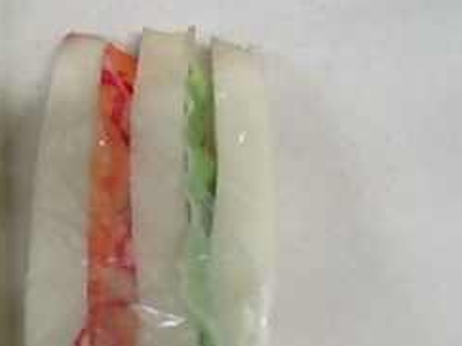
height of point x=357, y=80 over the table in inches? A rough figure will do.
0 inches.
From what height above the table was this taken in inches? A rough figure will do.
8 inches.
